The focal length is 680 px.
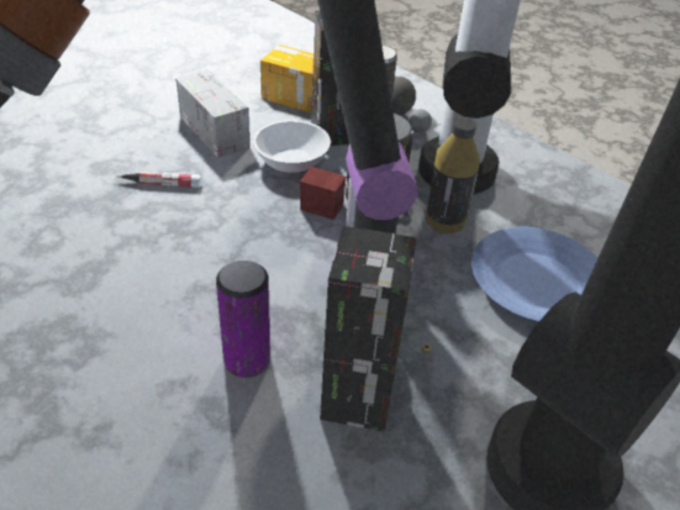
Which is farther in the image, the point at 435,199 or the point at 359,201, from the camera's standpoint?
the point at 435,199

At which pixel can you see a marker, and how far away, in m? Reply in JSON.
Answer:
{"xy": [164, 179], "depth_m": 0.986}

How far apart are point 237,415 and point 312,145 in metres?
0.497

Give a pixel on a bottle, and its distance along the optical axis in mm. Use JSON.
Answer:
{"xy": [453, 178], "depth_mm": 890}

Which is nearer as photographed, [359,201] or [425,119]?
[359,201]

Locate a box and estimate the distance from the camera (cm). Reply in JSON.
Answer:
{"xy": [364, 325], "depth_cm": 60.7}

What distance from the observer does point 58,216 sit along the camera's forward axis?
3.065ft

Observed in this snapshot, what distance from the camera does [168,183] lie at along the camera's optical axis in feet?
3.243

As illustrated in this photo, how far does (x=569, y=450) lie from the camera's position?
1.968ft

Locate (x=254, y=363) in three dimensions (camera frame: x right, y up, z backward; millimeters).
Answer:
(-92, -117, -735)

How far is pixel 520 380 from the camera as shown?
0.592 m

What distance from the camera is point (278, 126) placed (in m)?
1.071

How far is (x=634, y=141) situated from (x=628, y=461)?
228.6 cm

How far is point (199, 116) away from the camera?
1060 mm

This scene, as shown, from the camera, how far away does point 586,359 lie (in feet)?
1.765

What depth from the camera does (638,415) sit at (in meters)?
0.517

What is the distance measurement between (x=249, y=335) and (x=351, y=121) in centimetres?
24.2

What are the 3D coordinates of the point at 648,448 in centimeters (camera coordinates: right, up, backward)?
(32.0, -20.1, -71.4)

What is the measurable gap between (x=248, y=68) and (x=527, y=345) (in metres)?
0.889
